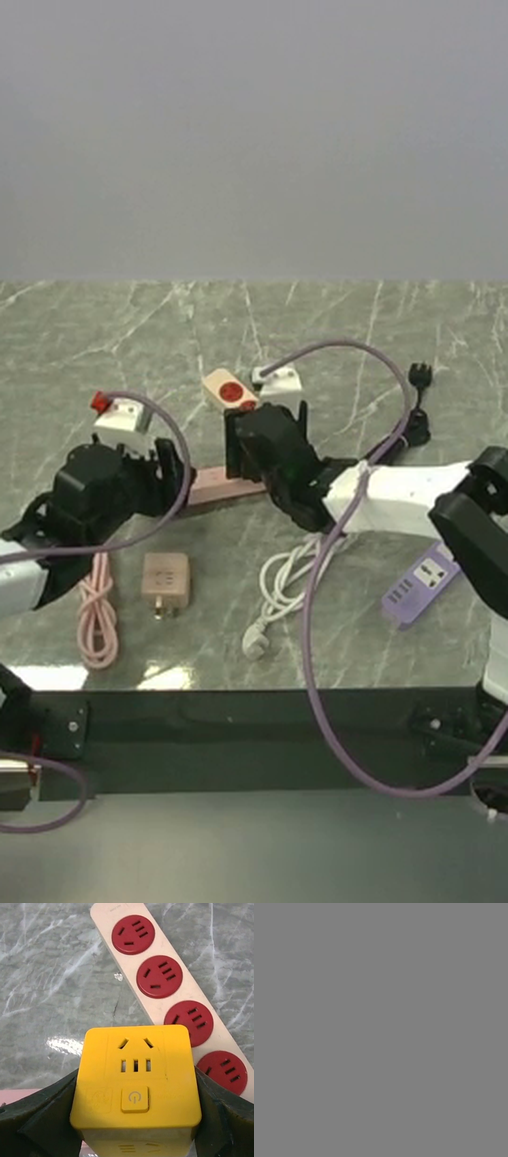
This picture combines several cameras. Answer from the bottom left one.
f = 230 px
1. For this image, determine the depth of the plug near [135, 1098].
10.6cm
